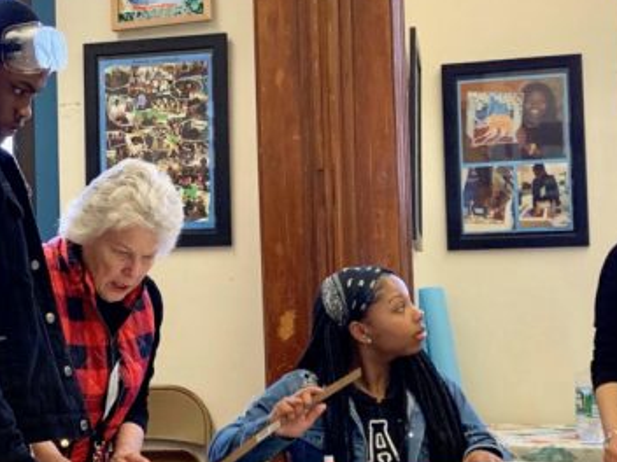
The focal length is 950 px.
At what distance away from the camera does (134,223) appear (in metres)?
1.58

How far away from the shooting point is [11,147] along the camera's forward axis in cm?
285

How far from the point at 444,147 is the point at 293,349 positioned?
1.10 metres

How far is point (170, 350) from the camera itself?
2540 mm

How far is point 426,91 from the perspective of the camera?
3121mm

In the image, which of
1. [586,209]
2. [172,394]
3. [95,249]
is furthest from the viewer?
[586,209]

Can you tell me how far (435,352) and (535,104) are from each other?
866 mm

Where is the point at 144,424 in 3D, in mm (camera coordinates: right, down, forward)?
(-285, 337, 1642)

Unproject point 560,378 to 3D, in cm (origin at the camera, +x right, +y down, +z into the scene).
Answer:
(80, 47, 303)

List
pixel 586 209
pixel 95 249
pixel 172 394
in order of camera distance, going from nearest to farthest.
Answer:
1. pixel 95 249
2. pixel 172 394
3. pixel 586 209

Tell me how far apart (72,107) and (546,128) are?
145 centimetres

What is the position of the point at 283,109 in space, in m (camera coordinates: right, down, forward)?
(-0.06, -0.28, 2.22)

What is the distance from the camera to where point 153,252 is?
1617mm

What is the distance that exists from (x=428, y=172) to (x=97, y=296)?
5.65ft

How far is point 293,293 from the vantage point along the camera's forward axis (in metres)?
2.25

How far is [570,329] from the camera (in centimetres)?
303

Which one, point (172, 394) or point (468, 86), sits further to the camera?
point (468, 86)

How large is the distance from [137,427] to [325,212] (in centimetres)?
78

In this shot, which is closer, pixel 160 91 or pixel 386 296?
pixel 386 296

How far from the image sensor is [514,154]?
3.04 meters

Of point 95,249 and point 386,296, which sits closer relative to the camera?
point 95,249

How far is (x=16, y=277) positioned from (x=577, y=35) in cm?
227

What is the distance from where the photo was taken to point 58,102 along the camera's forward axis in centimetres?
266
